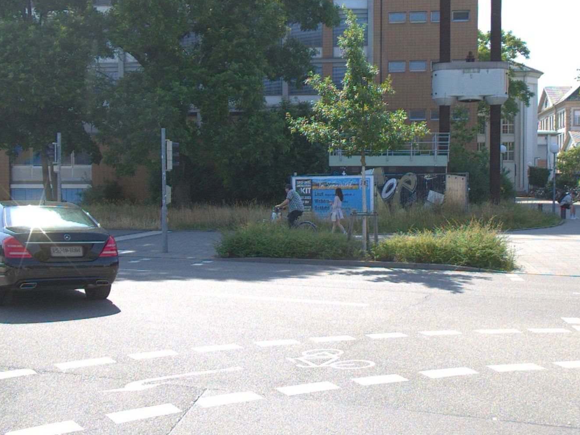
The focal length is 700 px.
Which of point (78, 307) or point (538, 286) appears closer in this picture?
point (78, 307)

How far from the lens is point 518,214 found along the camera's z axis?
26413 millimetres

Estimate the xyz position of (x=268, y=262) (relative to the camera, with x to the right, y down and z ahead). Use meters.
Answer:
(-0.55, 1.09, 17.83)

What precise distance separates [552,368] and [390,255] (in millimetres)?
10832

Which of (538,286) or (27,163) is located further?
(27,163)

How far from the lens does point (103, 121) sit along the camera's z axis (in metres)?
29.5

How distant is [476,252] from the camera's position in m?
16.5

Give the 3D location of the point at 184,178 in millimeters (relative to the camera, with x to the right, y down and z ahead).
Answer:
(-5162, -1858, 34752)

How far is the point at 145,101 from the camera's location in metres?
28.5

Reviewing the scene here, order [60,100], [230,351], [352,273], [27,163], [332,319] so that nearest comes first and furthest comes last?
1. [230,351]
2. [332,319]
3. [352,273]
4. [60,100]
5. [27,163]

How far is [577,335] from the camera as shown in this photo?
8.26m

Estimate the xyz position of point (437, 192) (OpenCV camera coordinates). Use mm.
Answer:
(5821, -954, 27689)

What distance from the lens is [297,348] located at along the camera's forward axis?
741 cm

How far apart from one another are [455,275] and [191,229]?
46.9 feet

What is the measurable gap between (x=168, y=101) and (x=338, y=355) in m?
22.8

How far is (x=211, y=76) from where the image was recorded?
101 ft

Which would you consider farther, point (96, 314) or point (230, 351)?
point (96, 314)

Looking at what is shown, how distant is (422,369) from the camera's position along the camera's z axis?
6.55 meters

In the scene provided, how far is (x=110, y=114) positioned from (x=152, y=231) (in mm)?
5134

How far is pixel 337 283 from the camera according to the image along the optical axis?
13.7 meters

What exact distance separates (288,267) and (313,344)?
9.02 m

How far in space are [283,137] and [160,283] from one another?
1813 cm

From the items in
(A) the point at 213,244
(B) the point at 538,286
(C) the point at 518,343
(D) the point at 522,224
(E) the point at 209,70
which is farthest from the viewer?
(E) the point at 209,70
